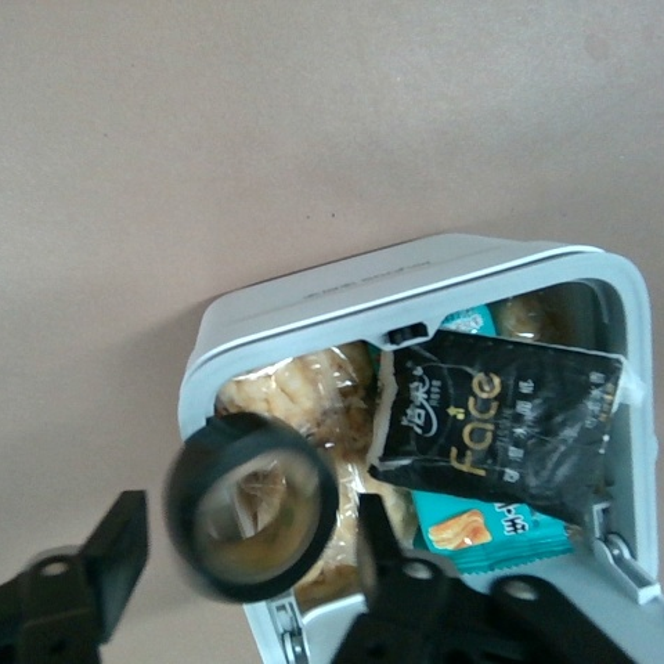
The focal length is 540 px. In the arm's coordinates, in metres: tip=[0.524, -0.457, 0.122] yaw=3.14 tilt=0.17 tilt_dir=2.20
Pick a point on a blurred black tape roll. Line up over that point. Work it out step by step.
Blurred black tape roll: pixel (248, 509)
Going straight down, the gripper lands at: (250, 540)
Offset right in the picture ~ 0.000 m
Offset up in the picture ~ 0.012 m
Picture right, in the arm's axes = (cos(yaw), sin(yaw)) = (cos(3.14), sin(3.14)) = (-1.000, 0.002)
Picture up, in the arm's axes = (-sin(yaw), cos(yaw)) = (-0.002, -1.000)
Move = offset right * picture right + offset up * picture up = 0.000 * (-1.000, 0.002) + 0.012 * (-0.002, -1.000) = (0.000, -0.012) m
Target = tip + move = (0.524, -0.457) + (0.000, -0.012) = (0.524, -0.469) m
Length of the move = sqrt(0.000**2 + (-0.012)**2) = 0.012 m
Lined up before the move (within 0.02 m)? 0.012 < 0.02, so yes
